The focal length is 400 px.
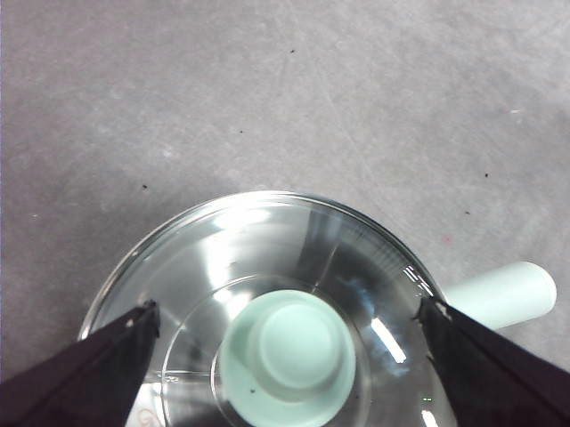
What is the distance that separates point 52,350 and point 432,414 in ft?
0.826

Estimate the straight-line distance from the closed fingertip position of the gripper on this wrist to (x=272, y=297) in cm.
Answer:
1.9

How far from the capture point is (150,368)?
192mm

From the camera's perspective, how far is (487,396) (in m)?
0.088

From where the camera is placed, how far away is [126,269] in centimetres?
17.5

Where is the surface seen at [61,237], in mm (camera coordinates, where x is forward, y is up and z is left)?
(318, -19, 180)

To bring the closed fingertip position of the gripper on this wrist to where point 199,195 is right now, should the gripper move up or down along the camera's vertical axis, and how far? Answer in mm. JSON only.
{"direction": "up", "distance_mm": 46}

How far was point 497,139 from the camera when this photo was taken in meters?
0.424

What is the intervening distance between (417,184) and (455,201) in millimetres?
39

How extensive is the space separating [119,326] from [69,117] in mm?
330

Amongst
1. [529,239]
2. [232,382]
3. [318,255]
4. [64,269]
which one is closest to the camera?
[232,382]

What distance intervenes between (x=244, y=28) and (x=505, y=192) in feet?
1.062

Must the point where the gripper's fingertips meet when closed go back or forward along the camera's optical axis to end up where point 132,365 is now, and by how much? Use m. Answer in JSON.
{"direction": "back", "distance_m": 0.018}

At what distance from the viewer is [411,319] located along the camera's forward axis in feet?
0.610

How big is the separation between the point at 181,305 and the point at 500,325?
6.75 inches

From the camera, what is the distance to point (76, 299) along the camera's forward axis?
29.9cm

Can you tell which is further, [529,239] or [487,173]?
[487,173]

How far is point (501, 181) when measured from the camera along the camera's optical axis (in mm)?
401

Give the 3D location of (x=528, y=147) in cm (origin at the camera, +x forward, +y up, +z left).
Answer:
(42.5, 7.0, -24.8)

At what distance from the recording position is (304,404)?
136 millimetres

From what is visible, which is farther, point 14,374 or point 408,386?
point 14,374

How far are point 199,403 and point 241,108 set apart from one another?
0.279 m

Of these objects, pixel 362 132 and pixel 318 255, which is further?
pixel 362 132

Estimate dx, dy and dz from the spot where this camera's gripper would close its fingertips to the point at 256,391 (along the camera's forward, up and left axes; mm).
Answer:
(14, -31, 13)

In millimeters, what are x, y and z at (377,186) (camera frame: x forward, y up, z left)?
(379, 26, -80)

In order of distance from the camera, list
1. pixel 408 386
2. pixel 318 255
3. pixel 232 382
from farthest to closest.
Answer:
pixel 318 255 → pixel 408 386 → pixel 232 382

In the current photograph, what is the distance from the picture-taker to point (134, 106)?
383mm
